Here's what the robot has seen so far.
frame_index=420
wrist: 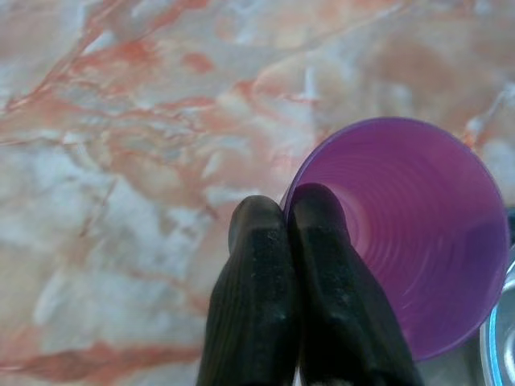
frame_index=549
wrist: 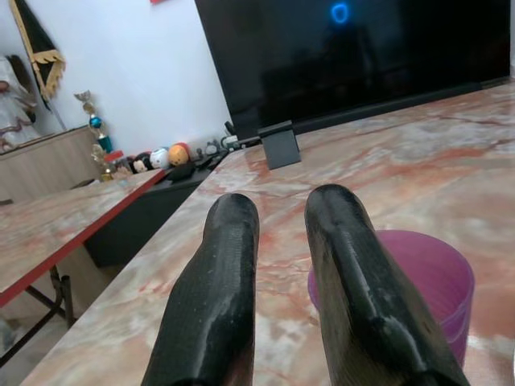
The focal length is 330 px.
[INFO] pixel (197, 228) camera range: 50.0 centimetres.
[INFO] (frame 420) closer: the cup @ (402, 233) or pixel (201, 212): The cup @ (402, 233).
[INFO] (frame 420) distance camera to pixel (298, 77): 27.0 centimetres.
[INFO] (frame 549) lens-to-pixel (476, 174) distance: 39.4 centimetres.
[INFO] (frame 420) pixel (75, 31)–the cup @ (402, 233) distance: 29.6 centimetres.
